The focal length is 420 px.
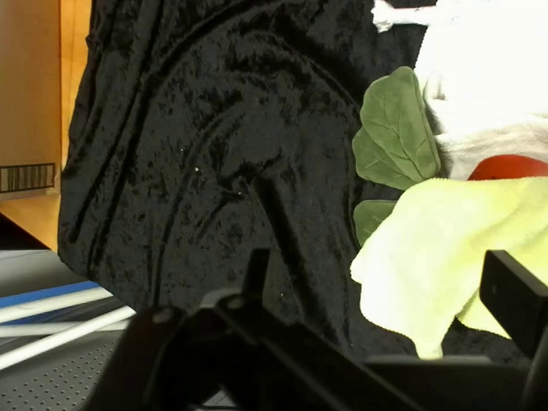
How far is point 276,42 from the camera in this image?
0.41m

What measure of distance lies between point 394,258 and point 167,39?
38.4 cm

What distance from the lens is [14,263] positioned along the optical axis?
122.8cm

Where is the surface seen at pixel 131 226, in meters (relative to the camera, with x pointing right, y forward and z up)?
(-0.194, 0.584, -0.029)

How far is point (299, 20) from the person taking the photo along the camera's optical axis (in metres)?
0.39

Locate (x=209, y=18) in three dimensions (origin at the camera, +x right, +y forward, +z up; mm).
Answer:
(-68, 452, 199)

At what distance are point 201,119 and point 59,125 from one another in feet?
0.95

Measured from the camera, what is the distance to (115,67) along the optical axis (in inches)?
21.45

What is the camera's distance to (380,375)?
84 millimetres

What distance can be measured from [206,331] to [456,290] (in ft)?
0.50

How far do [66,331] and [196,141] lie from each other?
1.05 m

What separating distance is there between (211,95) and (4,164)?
1.122 feet

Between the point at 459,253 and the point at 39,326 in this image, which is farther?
the point at 39,326

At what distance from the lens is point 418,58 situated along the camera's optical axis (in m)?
0.33

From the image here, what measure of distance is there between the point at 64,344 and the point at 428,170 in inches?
52.70

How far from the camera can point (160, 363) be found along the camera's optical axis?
93 millimetres

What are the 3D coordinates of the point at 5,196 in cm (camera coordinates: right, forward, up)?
(-38.4, 62.8, 1.3)

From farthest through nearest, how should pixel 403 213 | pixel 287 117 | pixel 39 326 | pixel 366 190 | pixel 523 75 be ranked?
1. pixel 39 326
2. pixel 287 117
3. pixel 366 190
4. pixel 523 75
5. pixel 403 213

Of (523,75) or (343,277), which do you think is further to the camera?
(343,277)

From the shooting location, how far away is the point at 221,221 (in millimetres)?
485

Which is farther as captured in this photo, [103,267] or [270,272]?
[103,267]

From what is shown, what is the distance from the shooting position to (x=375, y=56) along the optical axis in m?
0.36

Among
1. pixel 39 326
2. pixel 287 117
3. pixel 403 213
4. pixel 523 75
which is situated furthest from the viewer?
pixel 39 326
